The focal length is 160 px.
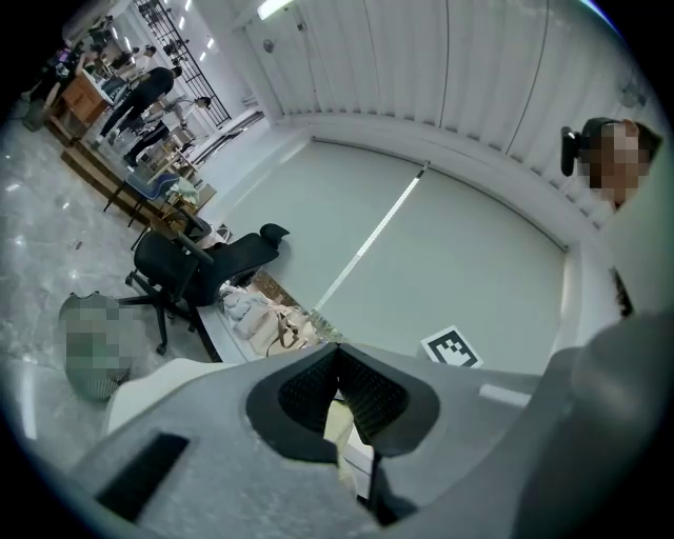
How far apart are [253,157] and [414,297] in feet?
8.785

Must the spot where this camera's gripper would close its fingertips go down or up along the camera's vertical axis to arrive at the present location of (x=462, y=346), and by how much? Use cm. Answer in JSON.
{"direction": "down", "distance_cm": 5.0}

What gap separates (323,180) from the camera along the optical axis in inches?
62.92

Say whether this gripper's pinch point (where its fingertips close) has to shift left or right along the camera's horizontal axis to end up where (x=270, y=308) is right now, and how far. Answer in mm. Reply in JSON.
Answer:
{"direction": "left", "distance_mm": 433}

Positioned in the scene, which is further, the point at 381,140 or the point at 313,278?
the point at 381,140

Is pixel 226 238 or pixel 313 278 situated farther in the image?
pixel 226 238

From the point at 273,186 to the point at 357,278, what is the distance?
155.6cm

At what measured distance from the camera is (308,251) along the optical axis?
50.41 inches

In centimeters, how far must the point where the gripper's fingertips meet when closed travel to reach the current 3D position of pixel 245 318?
96.8

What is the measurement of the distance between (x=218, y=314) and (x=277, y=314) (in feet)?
1.738

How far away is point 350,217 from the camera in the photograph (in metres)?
1.325

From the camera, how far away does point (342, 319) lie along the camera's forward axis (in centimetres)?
101.6

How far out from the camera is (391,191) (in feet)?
4.427

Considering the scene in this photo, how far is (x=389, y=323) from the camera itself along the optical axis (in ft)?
3.099

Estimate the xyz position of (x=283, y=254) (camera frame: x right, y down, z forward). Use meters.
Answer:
(-0.454, -0.097, 1.324)

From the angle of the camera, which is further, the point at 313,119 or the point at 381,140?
the point at 313,119

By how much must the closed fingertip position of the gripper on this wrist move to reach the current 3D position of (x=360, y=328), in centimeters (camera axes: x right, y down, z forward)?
(14.5, 35.3, 85.9)

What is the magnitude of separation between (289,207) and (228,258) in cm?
79.8

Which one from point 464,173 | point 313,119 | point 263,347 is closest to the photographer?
point 263,347

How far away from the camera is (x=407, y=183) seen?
1.352 meters

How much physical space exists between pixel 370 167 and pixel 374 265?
3.738ft

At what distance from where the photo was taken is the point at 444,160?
124.9cm

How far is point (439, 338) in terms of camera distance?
0.171m

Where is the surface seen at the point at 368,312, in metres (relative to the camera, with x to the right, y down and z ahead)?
(0.203, 0.304, 1.001)

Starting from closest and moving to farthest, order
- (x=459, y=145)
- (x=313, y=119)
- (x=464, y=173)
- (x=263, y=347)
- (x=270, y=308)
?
(x=263, y=347) → (x=270, y=308) → (x=459, y=145) → (x=464, y=173) → (x=313, y=119)

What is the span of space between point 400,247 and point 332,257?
51.8 centimetres

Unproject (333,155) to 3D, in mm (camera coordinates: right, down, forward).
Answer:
(-43, -1397, 1779)
